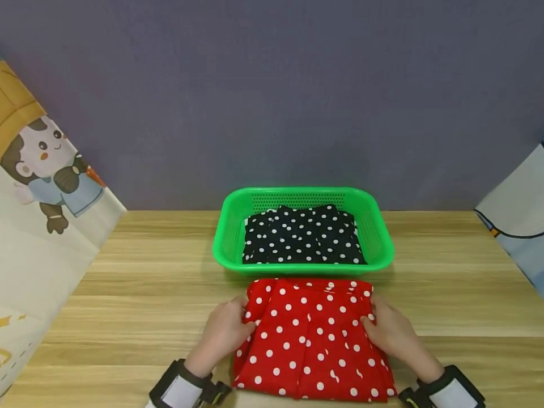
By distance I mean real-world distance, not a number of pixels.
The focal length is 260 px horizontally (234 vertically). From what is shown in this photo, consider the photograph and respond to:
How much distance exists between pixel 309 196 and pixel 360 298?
11.99 inches

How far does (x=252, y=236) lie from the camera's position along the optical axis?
2.077 feet

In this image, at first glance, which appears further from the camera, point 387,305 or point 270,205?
point 270,205

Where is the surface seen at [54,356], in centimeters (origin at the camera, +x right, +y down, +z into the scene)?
(-39.5, 31.0, 48.8)

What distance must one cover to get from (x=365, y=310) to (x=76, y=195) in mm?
665

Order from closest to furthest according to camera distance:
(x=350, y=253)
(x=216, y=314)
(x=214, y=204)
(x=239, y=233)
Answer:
(x=216, y=314) < (x=350, y=253) < (x=239, y=233) < (x=214, y=204)

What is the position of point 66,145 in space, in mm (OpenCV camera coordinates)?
(-433, -138, 567)

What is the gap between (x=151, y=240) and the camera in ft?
2.244

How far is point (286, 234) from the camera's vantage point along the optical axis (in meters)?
0.634

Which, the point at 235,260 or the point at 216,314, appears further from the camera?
the point at 235,260

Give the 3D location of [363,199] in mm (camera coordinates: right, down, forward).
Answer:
(227, -12, 651)

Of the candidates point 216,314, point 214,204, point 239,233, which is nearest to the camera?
point 216,314

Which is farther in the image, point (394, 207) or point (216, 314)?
point (394, 207)

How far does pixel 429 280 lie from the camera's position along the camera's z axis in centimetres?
57.7

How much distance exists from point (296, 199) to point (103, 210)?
0.496m

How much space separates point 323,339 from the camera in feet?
1.513

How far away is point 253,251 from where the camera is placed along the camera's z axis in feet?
1.943

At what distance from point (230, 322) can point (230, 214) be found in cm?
29.8

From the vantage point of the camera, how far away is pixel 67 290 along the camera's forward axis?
22.87 inches

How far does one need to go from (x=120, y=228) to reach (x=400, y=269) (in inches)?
28.32

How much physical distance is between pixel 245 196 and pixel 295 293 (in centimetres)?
30.6

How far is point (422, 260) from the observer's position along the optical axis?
624mm

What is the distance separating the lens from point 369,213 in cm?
63.2
